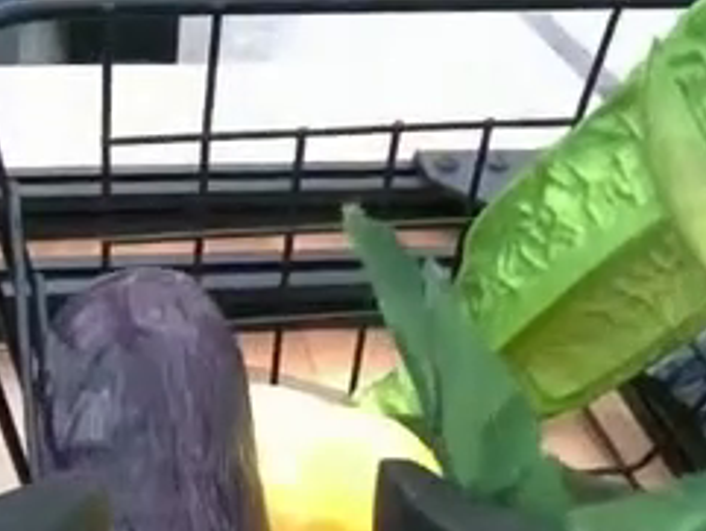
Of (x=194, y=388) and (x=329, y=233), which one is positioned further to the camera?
(x=329, y=233)

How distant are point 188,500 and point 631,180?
0.133m

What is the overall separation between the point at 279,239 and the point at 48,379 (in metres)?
0.194

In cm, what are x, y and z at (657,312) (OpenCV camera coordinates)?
(6.7, 1.1, 23.2)

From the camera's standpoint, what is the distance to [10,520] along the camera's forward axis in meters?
0.077

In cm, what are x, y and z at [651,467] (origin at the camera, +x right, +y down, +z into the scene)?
(8.8, 6.2, 30.8)

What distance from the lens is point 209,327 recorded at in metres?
0.173

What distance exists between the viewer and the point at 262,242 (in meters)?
0.352

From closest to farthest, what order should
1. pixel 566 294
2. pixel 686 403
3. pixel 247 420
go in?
pixel 247 420, pixel 566 294, pixel 686 403

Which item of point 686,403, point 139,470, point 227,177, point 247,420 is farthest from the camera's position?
point 227,177

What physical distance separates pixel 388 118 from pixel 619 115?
0.219 metres

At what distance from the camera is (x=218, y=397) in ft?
0.540

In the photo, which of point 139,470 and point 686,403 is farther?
point 686,403

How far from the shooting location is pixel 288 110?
444 mm

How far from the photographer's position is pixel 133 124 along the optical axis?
1.360 feet

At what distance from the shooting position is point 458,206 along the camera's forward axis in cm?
38.0

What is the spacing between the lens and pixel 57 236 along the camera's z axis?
0.329m

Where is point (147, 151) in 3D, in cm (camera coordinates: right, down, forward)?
(-8.4, -4.7, 38.5)

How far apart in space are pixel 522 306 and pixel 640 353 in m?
0.028

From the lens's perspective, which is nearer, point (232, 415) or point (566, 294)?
point (232, 415)

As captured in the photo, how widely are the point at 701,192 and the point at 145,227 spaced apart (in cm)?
20.2

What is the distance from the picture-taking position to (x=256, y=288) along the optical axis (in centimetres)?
32.0

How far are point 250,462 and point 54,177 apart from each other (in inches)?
8.30
